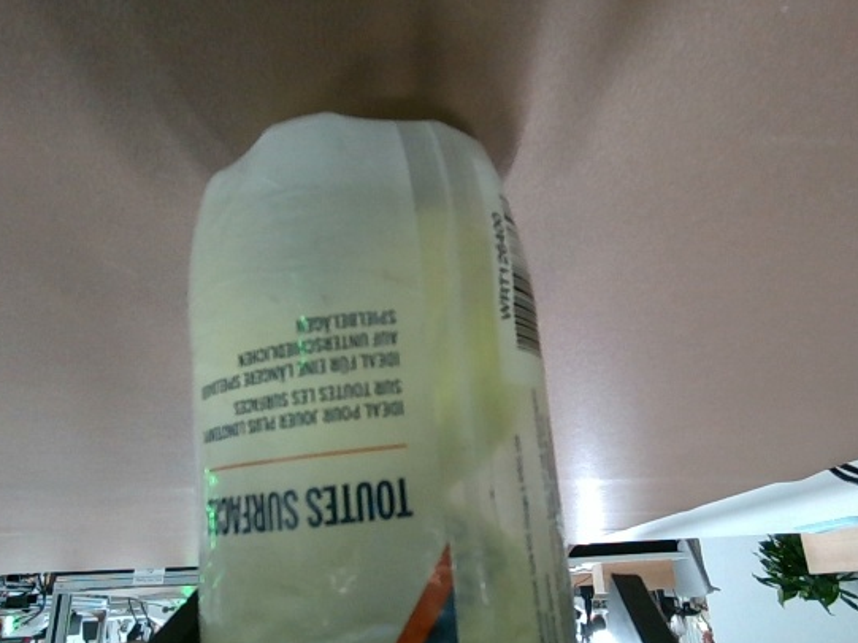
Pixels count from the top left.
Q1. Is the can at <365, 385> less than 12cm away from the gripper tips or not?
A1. yes

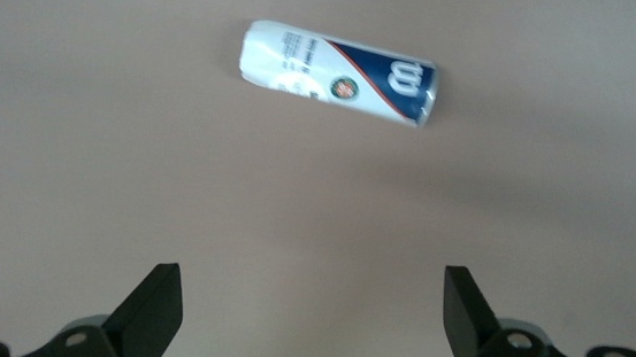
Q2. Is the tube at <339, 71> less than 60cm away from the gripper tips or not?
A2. yes

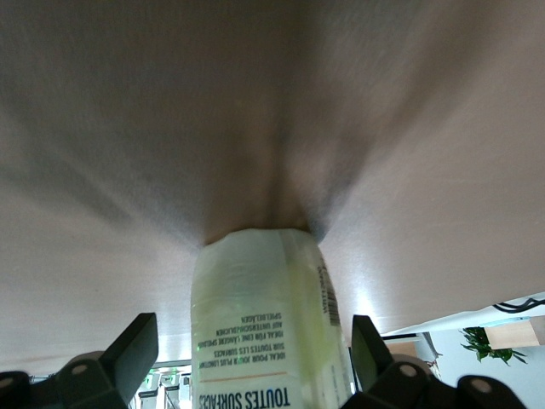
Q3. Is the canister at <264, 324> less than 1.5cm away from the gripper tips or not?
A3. no

